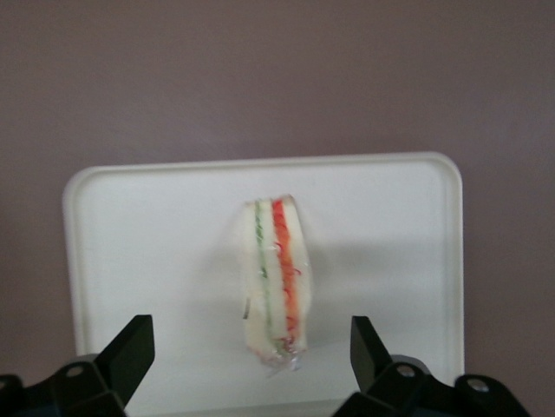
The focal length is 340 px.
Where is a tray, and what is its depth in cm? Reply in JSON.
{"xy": [153, 241], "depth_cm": 32.1}
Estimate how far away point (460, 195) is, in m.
0.333
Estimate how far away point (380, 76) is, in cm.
32.7
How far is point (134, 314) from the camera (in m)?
0.324
